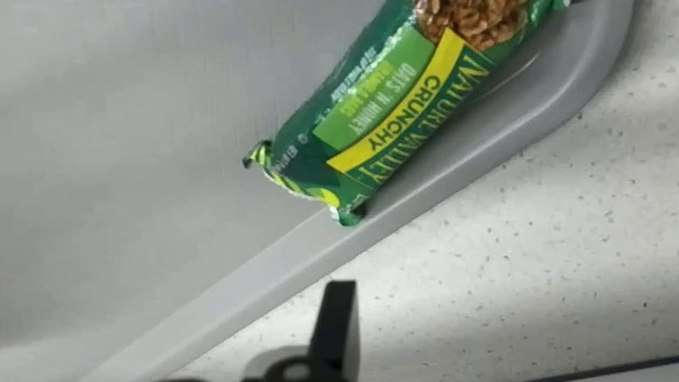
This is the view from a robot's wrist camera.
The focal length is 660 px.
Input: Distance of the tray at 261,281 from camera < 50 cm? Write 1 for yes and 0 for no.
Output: 1
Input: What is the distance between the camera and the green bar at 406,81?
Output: 21.6 cm.
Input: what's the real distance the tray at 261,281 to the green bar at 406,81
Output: 13.1 cm.
